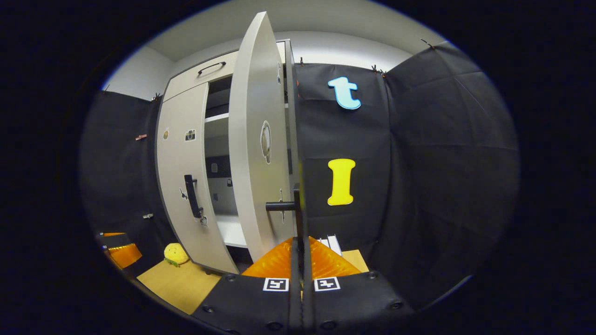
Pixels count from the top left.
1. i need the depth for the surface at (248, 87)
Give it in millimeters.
About 99 millimeters from the camera.
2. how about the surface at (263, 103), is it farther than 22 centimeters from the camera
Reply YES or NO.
NO
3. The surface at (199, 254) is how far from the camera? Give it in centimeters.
About 39.3 centimeters from the camera.
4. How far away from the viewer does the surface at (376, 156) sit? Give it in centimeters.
The depth is 72.0 centimeters.
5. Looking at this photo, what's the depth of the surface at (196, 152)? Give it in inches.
About 13.2 inches.
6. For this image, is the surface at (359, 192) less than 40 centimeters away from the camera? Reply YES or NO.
NO
